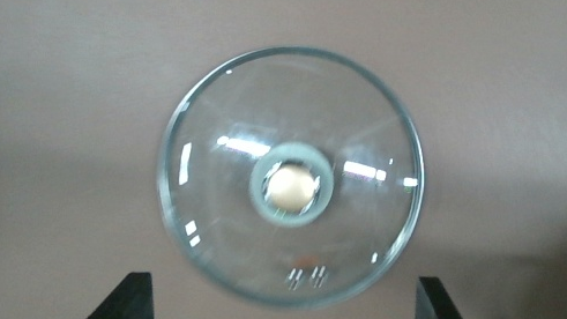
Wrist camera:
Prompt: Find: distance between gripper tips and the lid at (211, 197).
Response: about 25.3 cm

